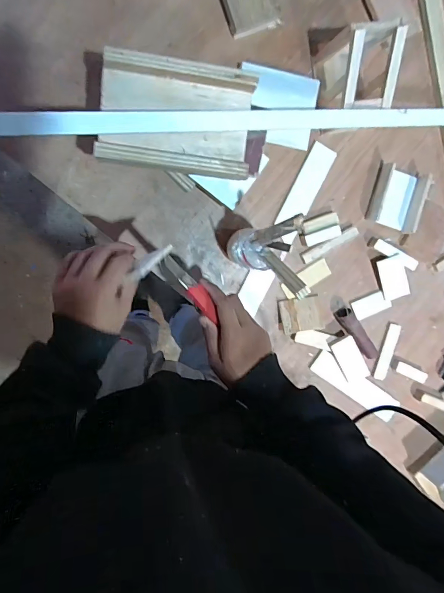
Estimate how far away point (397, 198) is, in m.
0.599
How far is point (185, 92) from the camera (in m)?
0.453
